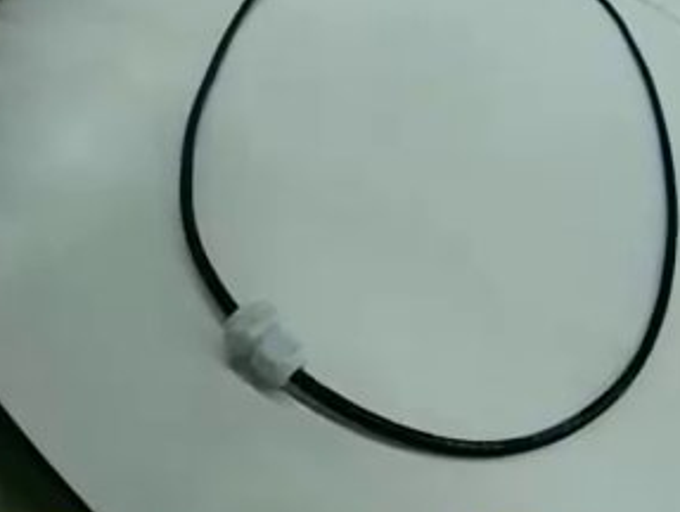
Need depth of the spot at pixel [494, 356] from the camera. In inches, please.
The spot at pixel [494, 356] lies at roughly 7.7 inches from the camera.

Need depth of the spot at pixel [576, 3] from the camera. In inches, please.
The spot at pixel [576, 3] lies at roughly 13.9 inches from the camera.

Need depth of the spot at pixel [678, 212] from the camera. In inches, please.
The spot at pixel [678, 212] lies at roughly 9.4 inches from the camera.

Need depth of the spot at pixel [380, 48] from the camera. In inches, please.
The spot at pixel [380, 48] lies at roughly 11.9 inches from the camera.

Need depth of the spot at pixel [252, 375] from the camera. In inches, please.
The spot at pixel [252, 375] lies at roughly 7.6 inches from the camera.

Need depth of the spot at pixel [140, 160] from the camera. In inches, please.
The spot at pixel [140, 160] lies at roughly 10.0 inches from the camera.

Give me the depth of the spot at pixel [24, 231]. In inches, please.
Measured from the camera, the spot at pixel [24, 231] is 9.1 inches away.

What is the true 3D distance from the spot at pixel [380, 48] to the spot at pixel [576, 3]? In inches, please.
The real-world distance between the spot at pixel [380, 48] and the spot at pixel [576, 3] is approximately 8.0 inches.

